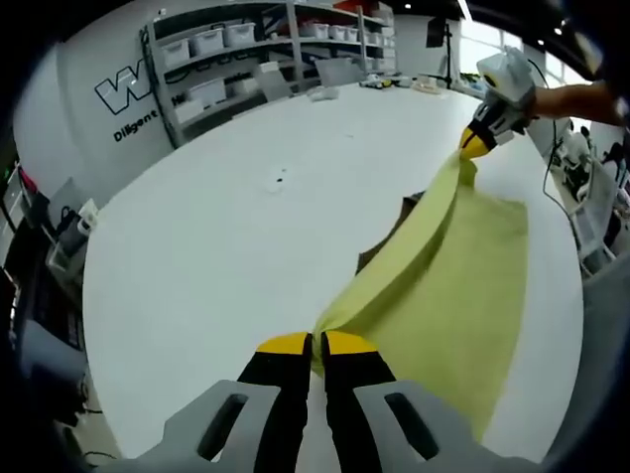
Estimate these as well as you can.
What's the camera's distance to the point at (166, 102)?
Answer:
142.1 cm
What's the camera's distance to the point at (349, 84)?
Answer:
110.3 cm
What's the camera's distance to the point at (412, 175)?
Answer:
32.6 cm
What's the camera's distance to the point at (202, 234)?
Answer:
28.6 cm
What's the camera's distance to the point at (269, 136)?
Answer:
52.0 cm
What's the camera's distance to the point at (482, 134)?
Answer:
20.4 cm
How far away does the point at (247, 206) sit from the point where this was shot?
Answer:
31.5 cm
